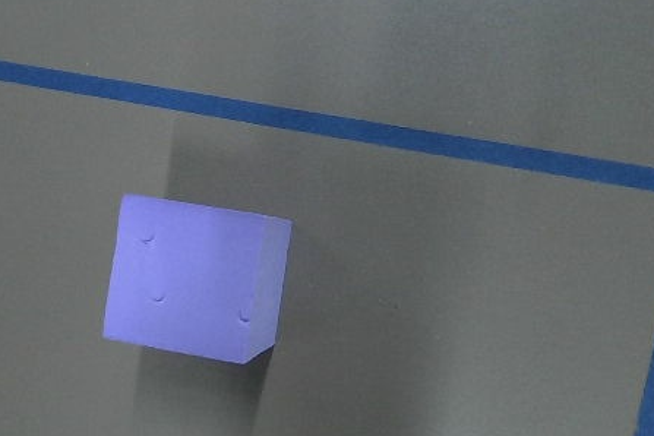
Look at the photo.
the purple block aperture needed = 0.078 meters
